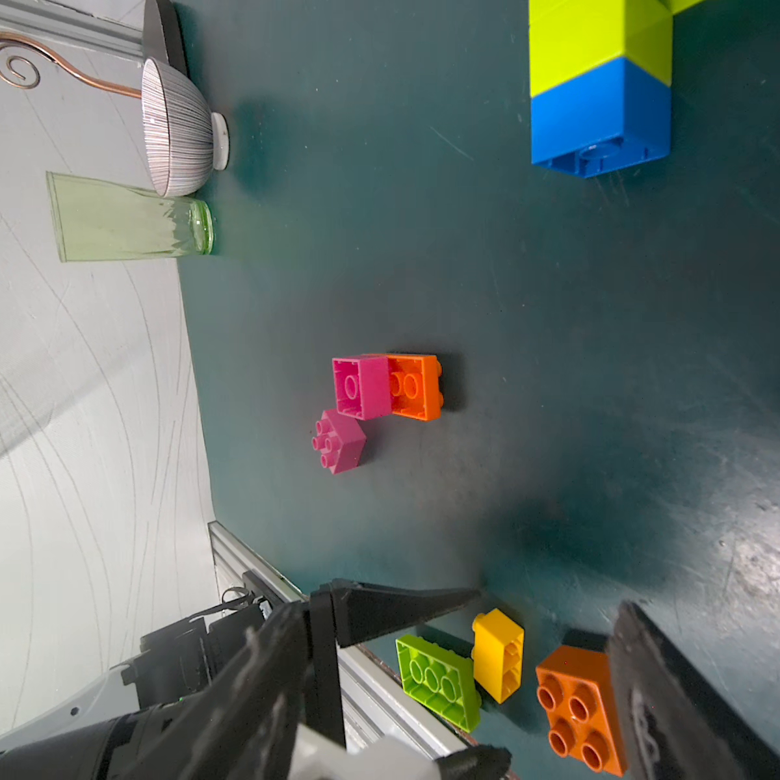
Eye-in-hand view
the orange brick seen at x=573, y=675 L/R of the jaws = right
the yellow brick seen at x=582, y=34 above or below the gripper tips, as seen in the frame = above
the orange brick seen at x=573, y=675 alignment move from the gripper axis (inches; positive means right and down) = (1.9, 3.5)
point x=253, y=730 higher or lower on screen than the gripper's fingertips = lower
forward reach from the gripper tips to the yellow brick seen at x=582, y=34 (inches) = 3.7
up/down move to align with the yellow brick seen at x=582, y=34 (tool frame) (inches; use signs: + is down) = -4.5
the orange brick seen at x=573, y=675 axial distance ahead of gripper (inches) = 1.8
